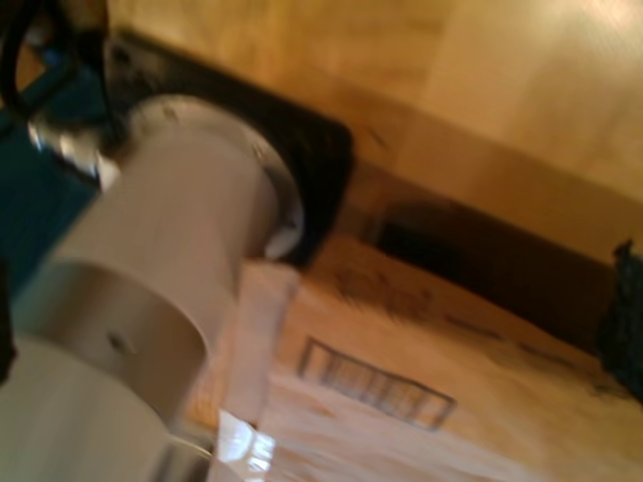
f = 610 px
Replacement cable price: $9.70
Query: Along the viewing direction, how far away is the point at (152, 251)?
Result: It's about 28.4cm away.
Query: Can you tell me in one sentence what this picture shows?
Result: A blurry close-up shows a grey cylindrical piece of equipment mounted on a black plate, next to a brown item with dark printed markings.
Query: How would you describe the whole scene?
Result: A thick grey cylinder, which looks like part of a robot arm, is fixed to a black plate on a wooden surface, with a cable and connector beside it. Next to it is a brown item with dark markings on it. The picture is blurry, and dark shapes poke in at the edges.
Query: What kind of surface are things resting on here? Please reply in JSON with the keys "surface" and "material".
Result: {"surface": "tabletop", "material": "wood"}
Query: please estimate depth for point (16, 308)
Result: That's 26.7cm.
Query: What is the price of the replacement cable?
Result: It costs $9.70.
